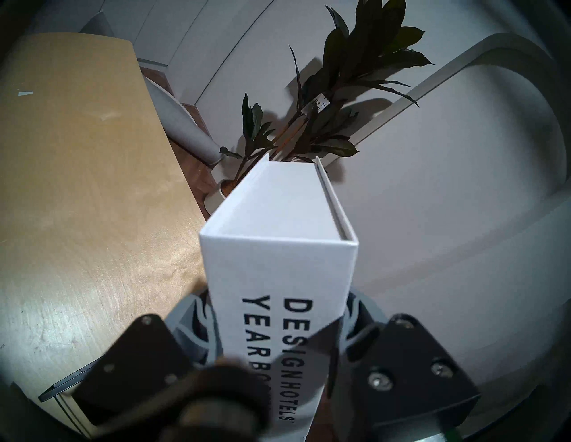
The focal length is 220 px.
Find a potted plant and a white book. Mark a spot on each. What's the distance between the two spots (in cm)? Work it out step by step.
Potted plant: at (375, 46), depth ≈ 71.0 cm
White book: at (280, 243), depth ≈ 6.6 cm
Offset in the image plane ≈ 75.2 cm
Depth offset = 71.0 - 6.6 = 64.4 cm
Total distance = √(offset in the image plane² + depth offset²) = √(75.2² + 64.4²) = 99.0 cm
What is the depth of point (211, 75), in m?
1.79
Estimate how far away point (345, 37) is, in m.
0.75
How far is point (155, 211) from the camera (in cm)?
45.0
